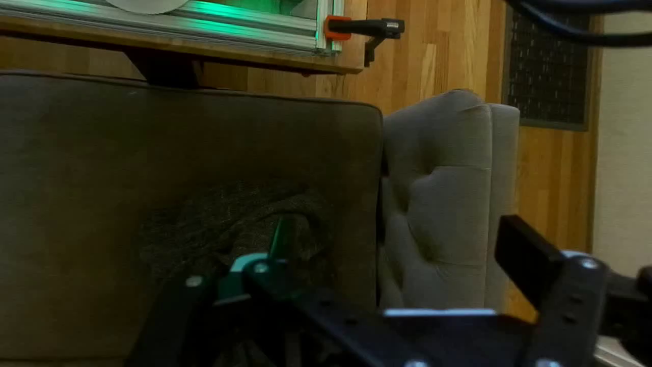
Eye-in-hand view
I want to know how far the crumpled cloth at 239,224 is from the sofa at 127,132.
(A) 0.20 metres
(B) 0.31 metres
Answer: B
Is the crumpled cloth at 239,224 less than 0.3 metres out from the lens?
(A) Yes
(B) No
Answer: B
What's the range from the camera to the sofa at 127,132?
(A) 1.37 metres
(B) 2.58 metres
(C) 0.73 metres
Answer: C
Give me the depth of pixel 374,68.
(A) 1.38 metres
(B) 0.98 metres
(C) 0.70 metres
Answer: A
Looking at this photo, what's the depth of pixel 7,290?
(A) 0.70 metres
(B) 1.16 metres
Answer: A
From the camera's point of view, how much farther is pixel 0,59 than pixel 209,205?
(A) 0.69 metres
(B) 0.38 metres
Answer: B
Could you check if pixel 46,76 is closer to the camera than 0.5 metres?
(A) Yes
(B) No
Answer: B
